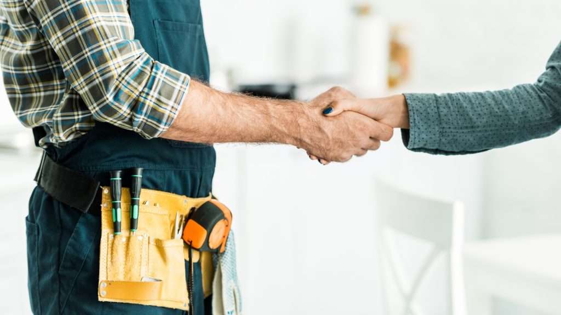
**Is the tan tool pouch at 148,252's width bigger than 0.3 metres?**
no

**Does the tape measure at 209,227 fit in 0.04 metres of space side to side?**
no

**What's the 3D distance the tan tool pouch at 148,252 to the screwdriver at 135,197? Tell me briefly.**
It's about 0.11 metres.

